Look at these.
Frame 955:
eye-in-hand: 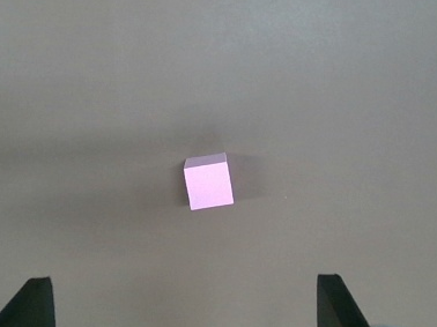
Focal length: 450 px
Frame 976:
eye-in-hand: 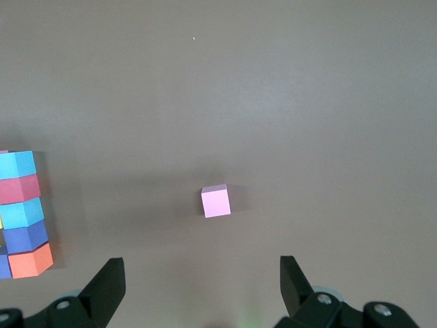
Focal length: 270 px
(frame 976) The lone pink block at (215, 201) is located forty-five centimetres from the end effector's fingertips.
